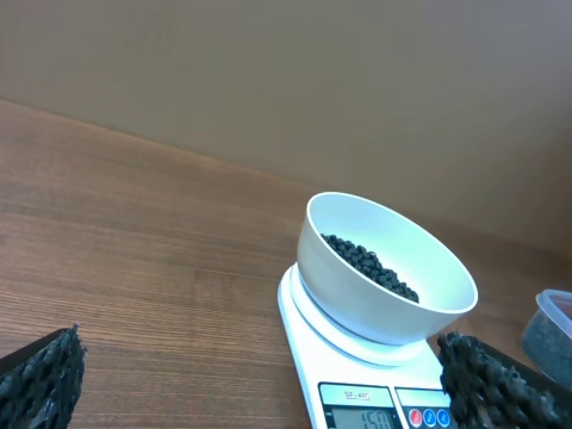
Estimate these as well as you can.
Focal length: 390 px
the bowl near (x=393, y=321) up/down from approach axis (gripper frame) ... Down by 0.123 m.
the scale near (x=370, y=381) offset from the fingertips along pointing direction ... 0.147 m.
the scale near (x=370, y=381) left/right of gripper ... Right.
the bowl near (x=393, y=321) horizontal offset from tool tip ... Right by 0.091 m.
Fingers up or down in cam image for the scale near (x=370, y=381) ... Down.
